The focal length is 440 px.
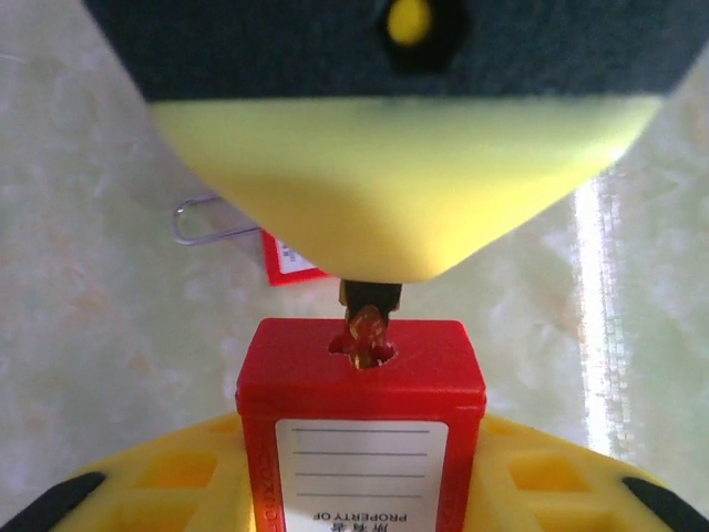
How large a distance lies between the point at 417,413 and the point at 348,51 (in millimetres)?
53

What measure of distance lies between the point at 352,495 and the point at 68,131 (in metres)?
0.291

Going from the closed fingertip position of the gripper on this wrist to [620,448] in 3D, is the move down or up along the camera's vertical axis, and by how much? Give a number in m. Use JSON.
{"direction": "down", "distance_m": 0.063}

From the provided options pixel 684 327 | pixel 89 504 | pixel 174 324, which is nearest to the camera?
pixel 89 504

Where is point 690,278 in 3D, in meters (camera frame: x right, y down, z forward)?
(0.169, 0.007, 0.216)

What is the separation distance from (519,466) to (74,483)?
0.067 metres

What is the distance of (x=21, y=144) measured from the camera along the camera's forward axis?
27.2 centimetres

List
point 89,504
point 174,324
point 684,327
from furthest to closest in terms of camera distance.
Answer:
point 174,324 → point 684,327 → point 89,504

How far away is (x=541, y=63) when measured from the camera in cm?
2.7

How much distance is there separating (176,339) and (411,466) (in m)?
0.216

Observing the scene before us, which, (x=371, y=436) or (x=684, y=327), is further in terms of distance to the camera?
(x=684, y=327)

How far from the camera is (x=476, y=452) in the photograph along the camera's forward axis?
7.0 centimetres

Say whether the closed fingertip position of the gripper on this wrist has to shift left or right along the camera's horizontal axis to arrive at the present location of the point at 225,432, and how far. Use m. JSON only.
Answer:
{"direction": "left", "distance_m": 0.024}

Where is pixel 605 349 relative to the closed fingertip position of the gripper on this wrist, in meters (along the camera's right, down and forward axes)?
(0.127, 0.013, 0.125)

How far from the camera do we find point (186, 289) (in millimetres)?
253

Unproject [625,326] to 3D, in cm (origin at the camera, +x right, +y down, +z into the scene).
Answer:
(13.8, 3.1, 22.0)

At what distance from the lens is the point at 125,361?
0.844ft

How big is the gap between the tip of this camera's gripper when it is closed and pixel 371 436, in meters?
0.029

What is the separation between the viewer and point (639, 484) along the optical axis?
2.39 inches

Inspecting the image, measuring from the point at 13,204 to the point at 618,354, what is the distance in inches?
14.26

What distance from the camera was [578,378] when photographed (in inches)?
8.74

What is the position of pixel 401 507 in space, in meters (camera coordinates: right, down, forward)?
(0.008, 0.041, 0.073)

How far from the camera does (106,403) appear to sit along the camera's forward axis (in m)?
0.258

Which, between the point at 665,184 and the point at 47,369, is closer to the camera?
the point at 665,184

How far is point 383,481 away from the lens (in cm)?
7.1

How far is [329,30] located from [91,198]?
287 mm
